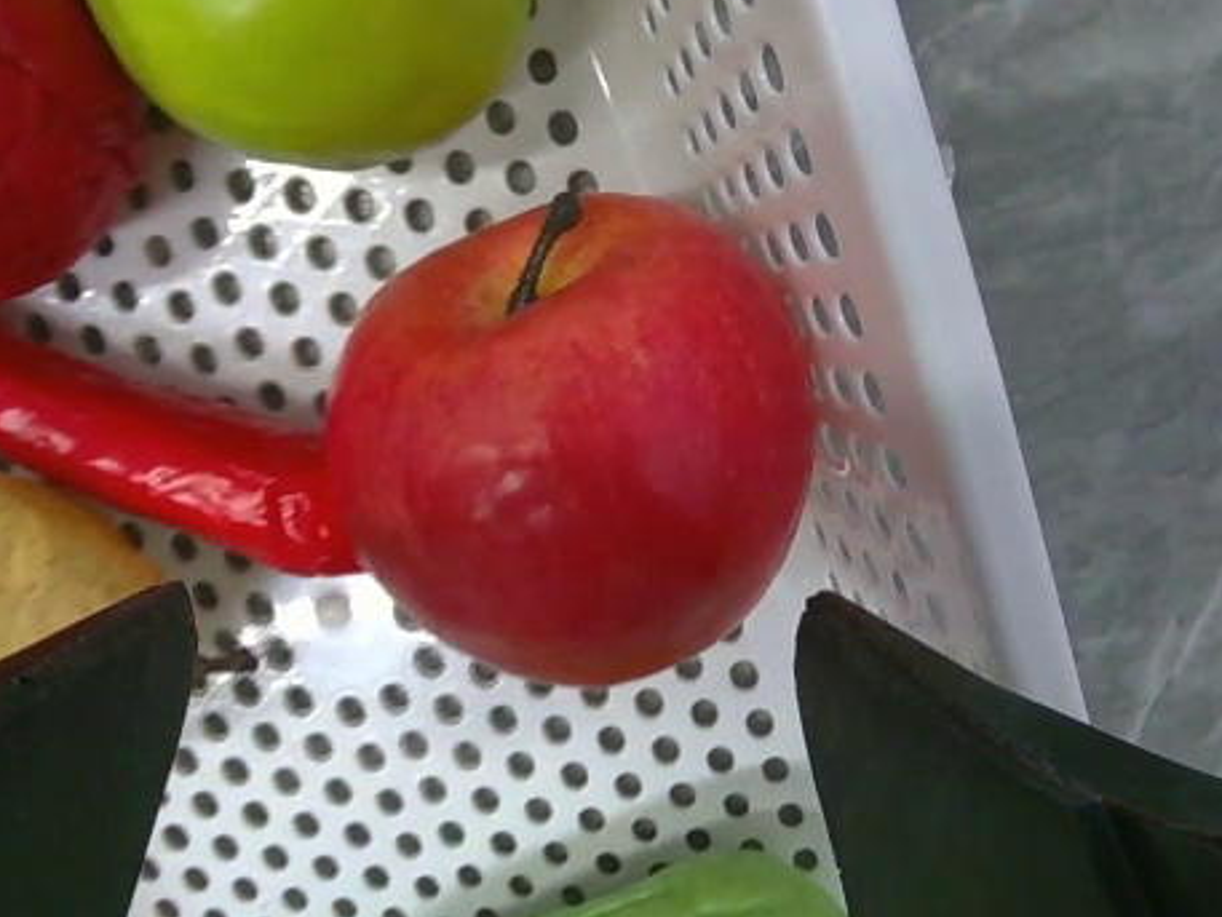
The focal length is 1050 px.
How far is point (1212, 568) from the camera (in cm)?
21.8
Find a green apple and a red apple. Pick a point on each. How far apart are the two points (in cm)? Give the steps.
Green apple: pixel (308, 4), depth ≈ 14.1 cm
Red apple: pixel (570, 431), depth ≈ 13.8 cm
Offset in the image plane ≈ 6.8 cm
Depth offset = 14.1 - 13.8 = 0.3 cm
Total distance = √(offset in the image plane² + depth offset²) = √(6.8² + 0.3²) = 6.8 cm
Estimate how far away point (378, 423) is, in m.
0.150
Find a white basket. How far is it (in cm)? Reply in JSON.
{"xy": [381, 800], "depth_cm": 24.3}
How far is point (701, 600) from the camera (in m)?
0.153
